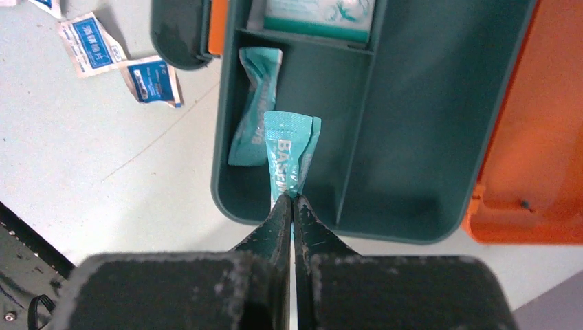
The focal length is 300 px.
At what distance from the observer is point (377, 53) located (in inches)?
6.88

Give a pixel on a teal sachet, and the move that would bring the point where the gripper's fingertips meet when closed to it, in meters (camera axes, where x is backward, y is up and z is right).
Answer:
[289, 147], offset (0.023, 0.025, -0.002)

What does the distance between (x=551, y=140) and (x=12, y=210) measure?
1.645 ft

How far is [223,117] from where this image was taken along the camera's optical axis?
0.158 metres

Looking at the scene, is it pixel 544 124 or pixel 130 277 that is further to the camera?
pixel 544 124

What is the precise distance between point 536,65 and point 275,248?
229mm

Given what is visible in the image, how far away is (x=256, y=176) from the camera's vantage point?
193 millimetres

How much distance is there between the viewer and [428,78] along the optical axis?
0.183 meters

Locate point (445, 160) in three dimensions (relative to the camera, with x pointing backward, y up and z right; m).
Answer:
(-0.195, 0.004, 0.101)

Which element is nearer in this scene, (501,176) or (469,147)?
(469,147)

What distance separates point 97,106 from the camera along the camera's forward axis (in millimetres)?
279

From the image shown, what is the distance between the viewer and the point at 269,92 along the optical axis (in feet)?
0.585

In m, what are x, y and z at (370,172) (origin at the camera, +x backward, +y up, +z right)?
(-0.200, -0.004, 0.052)

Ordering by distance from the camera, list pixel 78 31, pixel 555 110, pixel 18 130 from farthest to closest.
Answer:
pixel 18 130 > pixel 78 31 > pixel 555 110

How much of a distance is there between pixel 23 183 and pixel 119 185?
94 mm

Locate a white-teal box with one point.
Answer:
(320, 14)

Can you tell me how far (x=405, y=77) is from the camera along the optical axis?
0.182 m

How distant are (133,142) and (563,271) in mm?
514

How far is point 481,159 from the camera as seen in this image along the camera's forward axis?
0.568 feet
